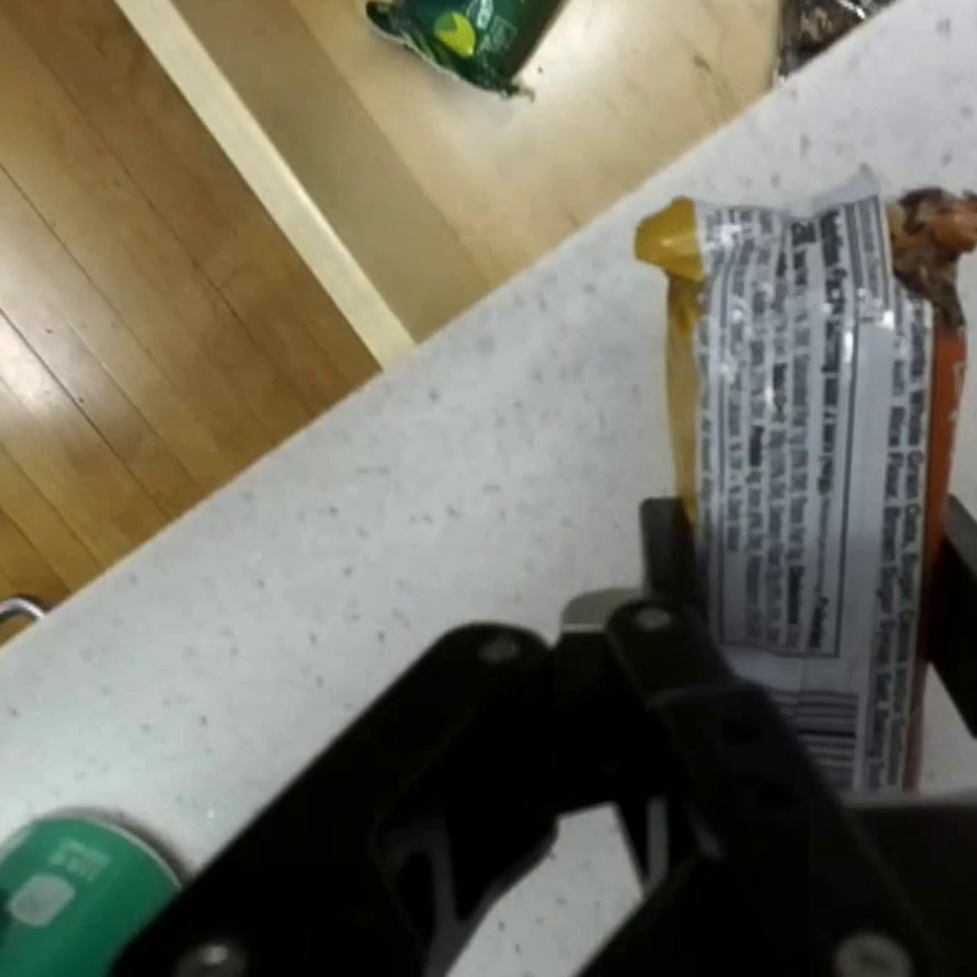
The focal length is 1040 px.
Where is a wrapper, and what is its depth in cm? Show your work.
Position in the image: (815, 318)
Edges: (674, 457), (946, 491)
Size in the image = √((946 − 674)² + (491 − 457)²) = 274 px
Actual size ≈ 3.9 cm
Depth = focal length × actual size / size in the image = 1040 × 3.9 / 274 = 14.8 cm
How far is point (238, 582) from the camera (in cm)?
24.6
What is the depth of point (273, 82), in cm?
30.3
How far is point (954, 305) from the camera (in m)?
0.141
